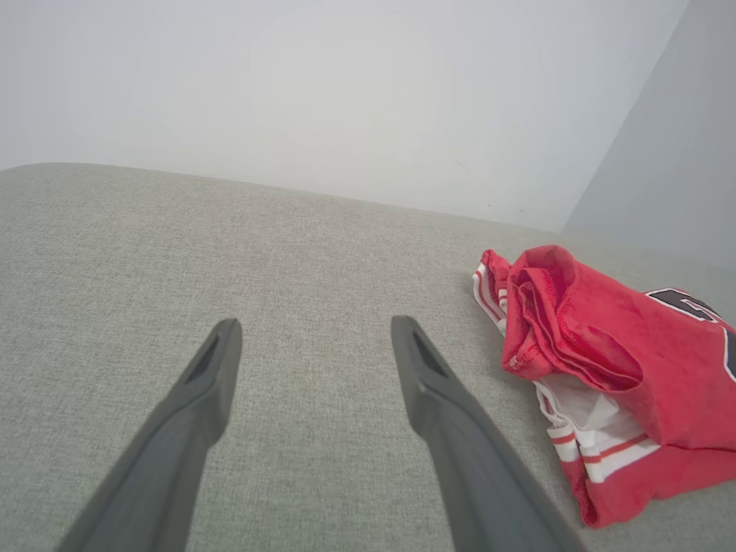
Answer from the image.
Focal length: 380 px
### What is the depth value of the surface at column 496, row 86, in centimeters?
Roughly 63 centimeters.

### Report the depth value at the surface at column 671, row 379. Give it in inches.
Around 10 inches.

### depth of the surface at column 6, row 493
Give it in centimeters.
Maybe 15 centimeters.

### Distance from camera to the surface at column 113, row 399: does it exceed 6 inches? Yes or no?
yes

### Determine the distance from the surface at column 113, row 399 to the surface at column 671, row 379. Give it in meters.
Roughly 0.34 meters.

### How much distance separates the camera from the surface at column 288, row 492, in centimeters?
Depth: 18 centimeters.

